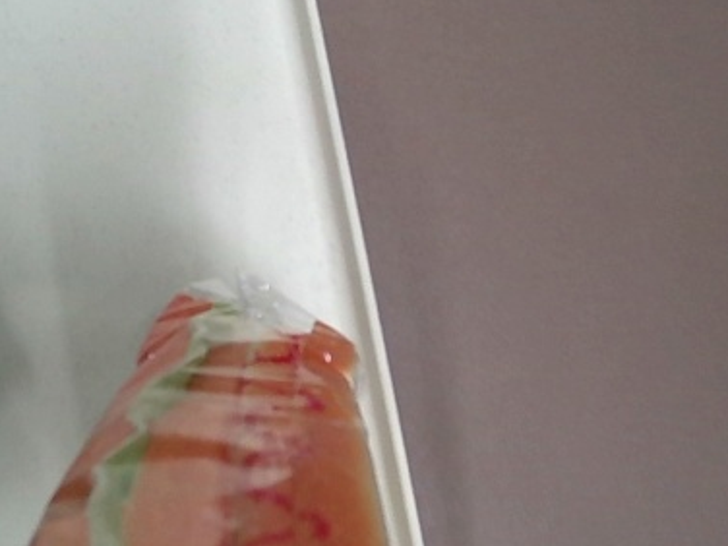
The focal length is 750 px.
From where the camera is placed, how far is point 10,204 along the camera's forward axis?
8.44 inches

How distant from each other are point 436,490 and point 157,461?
0.162m

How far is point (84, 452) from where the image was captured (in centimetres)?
10.2

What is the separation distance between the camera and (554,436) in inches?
9.83

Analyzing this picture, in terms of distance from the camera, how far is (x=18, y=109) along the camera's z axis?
217 mm

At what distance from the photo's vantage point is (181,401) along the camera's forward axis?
0.340 feet

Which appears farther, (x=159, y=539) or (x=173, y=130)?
(x=173, y=130)

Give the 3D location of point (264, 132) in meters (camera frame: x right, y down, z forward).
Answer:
(-0.032, -0.044, 0.234)

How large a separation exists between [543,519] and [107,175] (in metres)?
0.176

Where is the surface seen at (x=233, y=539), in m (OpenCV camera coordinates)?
(-0.015, 0.030, 0.082)

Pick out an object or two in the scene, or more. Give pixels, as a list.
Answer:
- clear-wrapped triangular sandwich [219,541]

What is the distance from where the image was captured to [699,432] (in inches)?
10.31

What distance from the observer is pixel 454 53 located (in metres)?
0.252

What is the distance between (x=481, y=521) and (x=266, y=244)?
111mm

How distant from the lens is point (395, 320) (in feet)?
0.789

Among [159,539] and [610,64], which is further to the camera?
[610,64]

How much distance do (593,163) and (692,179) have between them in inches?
1.44

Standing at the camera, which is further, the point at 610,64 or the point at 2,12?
the point at 610,64
